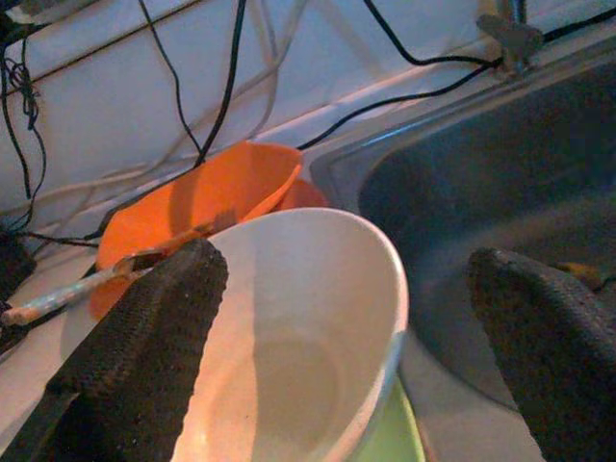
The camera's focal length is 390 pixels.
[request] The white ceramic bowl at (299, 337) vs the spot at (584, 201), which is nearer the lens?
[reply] the white ceramic bowl at (299, 337)
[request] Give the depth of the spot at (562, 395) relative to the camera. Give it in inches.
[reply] 2.6 in
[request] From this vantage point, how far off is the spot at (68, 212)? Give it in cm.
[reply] 52.8 cm
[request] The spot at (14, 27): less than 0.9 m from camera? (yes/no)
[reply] yes
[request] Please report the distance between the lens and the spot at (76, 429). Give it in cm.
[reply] 5.4 cm
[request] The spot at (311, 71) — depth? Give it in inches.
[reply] 18.6 in
